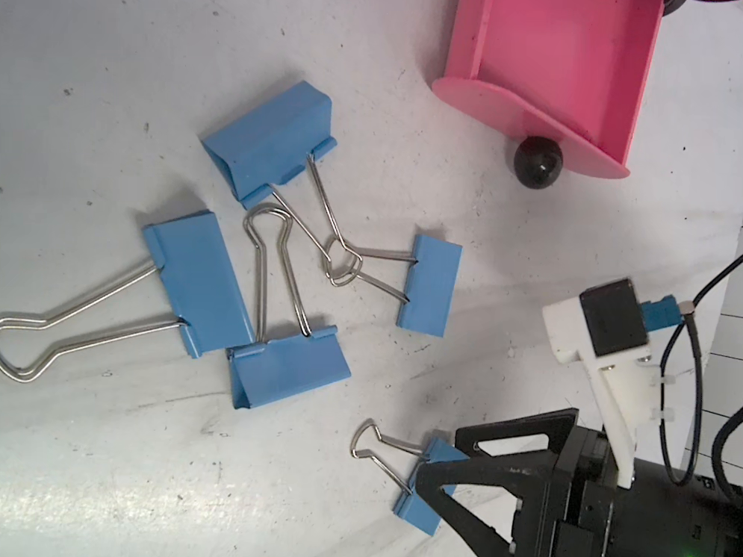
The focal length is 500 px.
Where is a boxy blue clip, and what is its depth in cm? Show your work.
Location: (260, 151)
Endpoints: (224, 175), (331, 107)
Size in pixels = √((331 − 224)² + (175 − 107)²) = 127 px
Actual size ≈ 5.2 cm
Depth = focal length × actual size ÷ size in pixels = 500 × 5.2 ÷ 127 = 20.5 cm
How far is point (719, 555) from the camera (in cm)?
22.7
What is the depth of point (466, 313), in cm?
33.1
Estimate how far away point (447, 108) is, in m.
0.29
